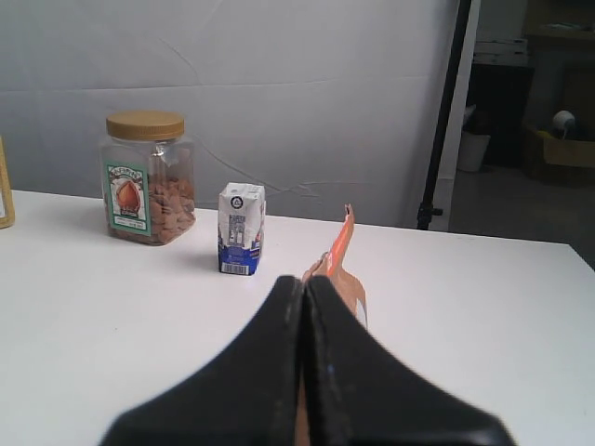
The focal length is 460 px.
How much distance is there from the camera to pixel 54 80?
0.929 meters

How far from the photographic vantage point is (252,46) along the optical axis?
2.941 ft

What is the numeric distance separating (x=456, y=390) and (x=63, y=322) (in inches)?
14.93

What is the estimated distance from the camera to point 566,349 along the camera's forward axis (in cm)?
46.9

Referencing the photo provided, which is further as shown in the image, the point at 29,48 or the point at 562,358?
the point at 29,48

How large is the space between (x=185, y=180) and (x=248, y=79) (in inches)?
13.97

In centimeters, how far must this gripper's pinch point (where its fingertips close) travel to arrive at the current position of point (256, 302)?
40.0

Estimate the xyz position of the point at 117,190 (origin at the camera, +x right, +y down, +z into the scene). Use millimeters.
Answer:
(-235, -20, 605)

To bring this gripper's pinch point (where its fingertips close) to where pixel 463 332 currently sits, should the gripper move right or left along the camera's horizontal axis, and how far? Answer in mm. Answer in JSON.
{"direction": "right", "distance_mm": 174}

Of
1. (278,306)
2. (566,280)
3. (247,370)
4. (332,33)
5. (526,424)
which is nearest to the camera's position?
(247,370)

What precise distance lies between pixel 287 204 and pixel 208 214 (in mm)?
296

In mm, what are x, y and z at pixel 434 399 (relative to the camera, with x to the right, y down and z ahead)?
(19, 26, 63)

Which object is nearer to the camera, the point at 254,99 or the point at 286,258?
the point at 286,258

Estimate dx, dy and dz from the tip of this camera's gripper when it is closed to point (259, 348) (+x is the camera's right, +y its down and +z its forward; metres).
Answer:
(-0.008, -0.009, -0.041)

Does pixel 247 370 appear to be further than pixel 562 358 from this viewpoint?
No

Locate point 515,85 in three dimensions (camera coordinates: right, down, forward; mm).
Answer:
(1069, -587, 2258)

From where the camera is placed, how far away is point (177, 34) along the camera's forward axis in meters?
0.896

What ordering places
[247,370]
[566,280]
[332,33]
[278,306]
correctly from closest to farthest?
[247,370] < [278,306] < [566,280] < [332,33]

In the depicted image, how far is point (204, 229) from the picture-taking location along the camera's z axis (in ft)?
2.210

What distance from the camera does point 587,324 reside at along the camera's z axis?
0.513m

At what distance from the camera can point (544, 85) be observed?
2.235 m

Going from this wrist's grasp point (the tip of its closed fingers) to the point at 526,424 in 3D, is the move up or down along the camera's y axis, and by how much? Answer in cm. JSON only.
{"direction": "down", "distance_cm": 14.5}

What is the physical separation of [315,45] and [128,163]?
18.46 inches

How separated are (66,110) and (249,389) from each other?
3.358ft

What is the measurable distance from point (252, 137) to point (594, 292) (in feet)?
2.125

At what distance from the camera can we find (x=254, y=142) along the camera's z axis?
958 millimetres

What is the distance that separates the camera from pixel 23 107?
0.947 m
